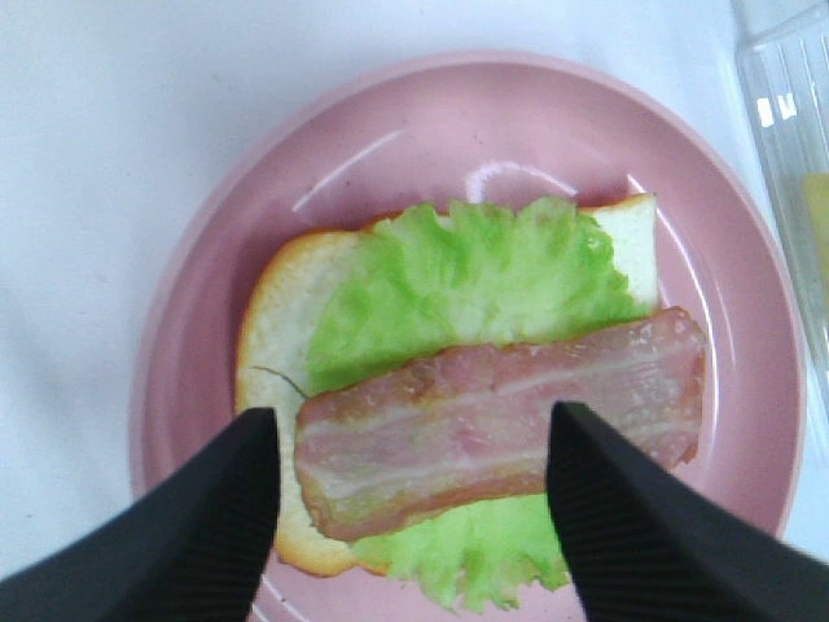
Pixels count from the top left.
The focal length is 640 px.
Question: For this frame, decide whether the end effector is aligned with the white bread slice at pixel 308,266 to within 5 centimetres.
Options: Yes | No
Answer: Yes

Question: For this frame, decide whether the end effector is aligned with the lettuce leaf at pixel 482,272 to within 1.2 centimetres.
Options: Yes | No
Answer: No

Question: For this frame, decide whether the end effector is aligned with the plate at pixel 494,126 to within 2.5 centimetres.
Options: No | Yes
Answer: No

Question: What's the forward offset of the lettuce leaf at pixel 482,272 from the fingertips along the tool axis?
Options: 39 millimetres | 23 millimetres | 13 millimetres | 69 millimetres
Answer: 69 millimetres

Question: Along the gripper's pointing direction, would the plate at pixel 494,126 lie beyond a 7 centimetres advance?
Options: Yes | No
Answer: Yes

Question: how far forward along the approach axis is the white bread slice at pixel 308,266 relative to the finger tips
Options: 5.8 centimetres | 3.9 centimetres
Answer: 5.8 centimetres

